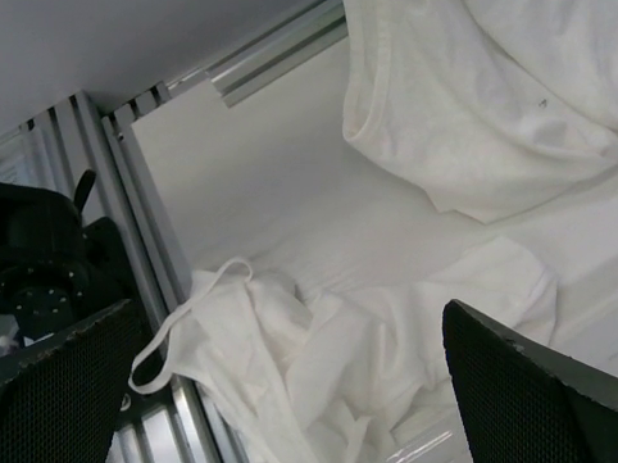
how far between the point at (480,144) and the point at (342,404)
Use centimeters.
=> approx. 20.1 cm
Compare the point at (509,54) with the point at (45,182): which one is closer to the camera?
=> the point at (509,54)
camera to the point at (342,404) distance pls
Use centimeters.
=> approx. 31.8 cm
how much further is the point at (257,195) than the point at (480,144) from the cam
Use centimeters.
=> approx. 10.3 cm
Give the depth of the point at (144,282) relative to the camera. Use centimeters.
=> approx. 44.0 cm
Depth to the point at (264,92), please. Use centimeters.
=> approx. 52.0 cm
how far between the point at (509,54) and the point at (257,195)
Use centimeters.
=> approx. 23.3 cm
